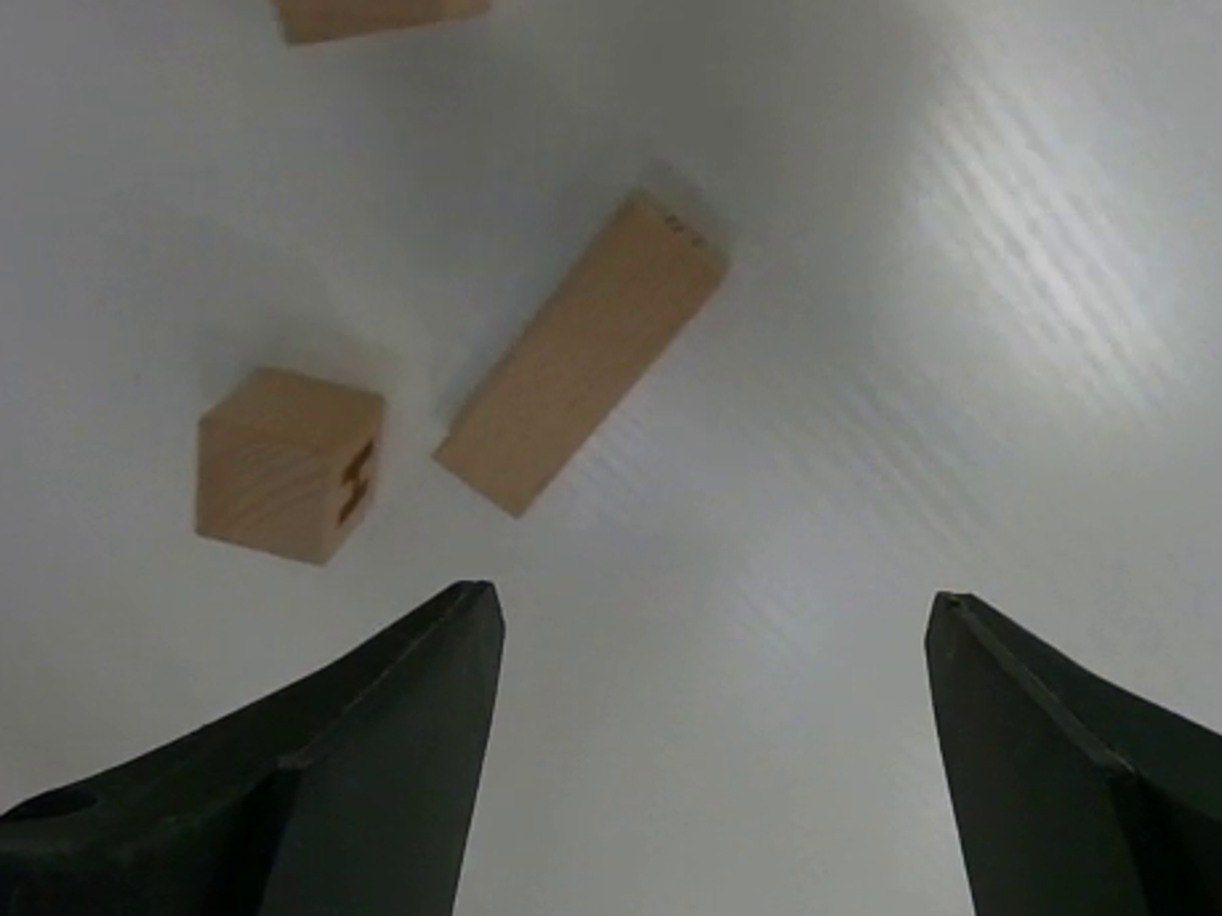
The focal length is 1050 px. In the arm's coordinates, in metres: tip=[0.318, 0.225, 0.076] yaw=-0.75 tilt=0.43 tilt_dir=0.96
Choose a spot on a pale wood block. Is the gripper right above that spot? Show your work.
Pale wood block: at (642, 280)
Where the gripper would land: (735, 383)
Error right in the image: about -0.018 m
Error up in the image: about 0.025 m
Image right, in the arm's axes = (cos(yaw), sin(yaw)) = (cos(-0.75), sin(-0.75)) = (0.732, -0.682)
Image up, in the arm's axes = (-sin(yaw), cos(yaw)) = (0.682, 0.732)
Move = error right * image right + error up * image up = -0.018 * (0.732, -0.682) + 0.025 * (0.682, 0.732) = (0.004, 0.031) m
Target = tip + move = (0.318, 0.225) + (0.004, 0.031) = (0.322, 0.256) m
Length of the move = sqrt(0.004^2 + 0.031^2) = 0.031 m
Lined up (within 0.02 m)? 0.031 >= 0.02, so no
